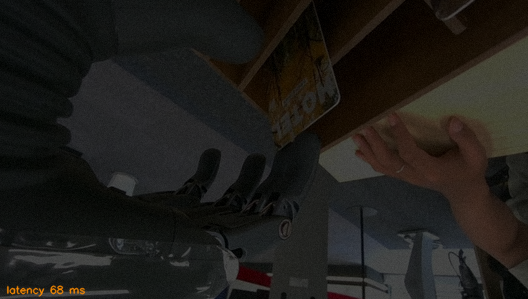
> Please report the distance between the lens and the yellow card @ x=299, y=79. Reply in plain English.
About 0.5 feet from the camera.
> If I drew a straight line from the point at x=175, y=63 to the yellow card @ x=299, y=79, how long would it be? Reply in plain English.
It's about 4.4 feet.
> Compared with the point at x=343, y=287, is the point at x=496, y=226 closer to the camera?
Yes
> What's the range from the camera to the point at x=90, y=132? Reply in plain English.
6.5 feet.
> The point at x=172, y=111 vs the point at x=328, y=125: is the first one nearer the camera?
No
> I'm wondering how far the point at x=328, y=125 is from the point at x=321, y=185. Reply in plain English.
Looks like 3.5 feet.
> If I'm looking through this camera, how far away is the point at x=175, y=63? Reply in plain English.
4.5 feet, roughly.
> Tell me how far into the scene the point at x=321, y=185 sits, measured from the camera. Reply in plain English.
Around 3.9 feet.
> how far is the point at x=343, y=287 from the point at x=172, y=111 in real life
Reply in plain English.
About 14.7 feet.
